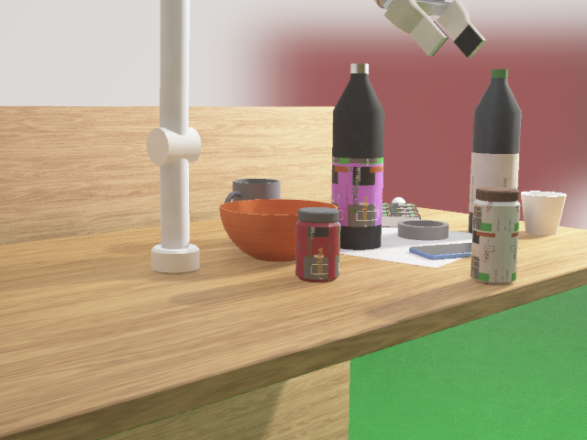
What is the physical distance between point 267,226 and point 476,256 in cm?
30.6

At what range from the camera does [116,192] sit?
154.6 centimetres

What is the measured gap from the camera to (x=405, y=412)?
2.70 m

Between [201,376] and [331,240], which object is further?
[331,240]

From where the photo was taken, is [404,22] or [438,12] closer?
[404,22]

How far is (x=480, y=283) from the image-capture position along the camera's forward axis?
3.556 ft

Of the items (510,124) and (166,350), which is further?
(510,124)

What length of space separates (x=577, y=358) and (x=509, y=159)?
212.5 cm

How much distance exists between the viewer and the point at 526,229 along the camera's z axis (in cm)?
151.1

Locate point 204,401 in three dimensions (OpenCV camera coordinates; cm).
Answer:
(-8.1, 16.6, 71.3)

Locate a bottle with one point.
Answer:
(359, 162)

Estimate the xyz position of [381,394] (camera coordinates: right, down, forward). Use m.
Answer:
(0.323, 0.643, 2.862)

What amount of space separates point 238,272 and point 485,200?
367 millimetres

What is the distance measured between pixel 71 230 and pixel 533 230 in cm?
88.5

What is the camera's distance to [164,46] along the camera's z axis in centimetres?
108.1

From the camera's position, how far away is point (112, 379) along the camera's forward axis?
70.1cm

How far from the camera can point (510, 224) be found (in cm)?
105.6

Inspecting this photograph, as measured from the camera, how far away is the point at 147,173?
1.59 m
